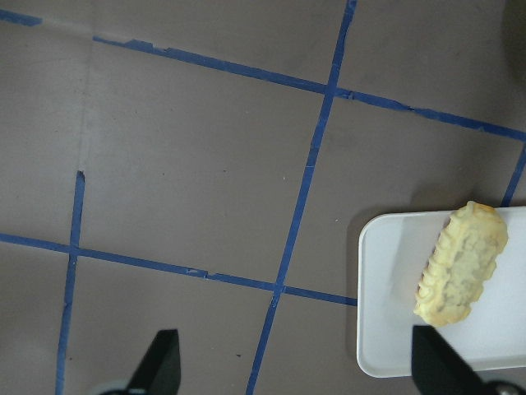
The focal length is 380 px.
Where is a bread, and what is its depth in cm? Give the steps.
Position in the image: (470, 243)
Edge pixels: (433, 253), (488, 278)
Size in pixels = √((488 - 433)² + (278 - 253)²) = 60 px
True size ≈ 6.8 cm
Distance = focal length × true size / size in pixels = 380 × 6.8 / 60 = 43.1 cm
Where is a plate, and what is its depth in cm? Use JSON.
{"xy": [397, 242], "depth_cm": 45.3}
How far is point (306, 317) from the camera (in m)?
0.476
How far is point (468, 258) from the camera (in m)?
0.419
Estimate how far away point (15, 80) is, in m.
0.392
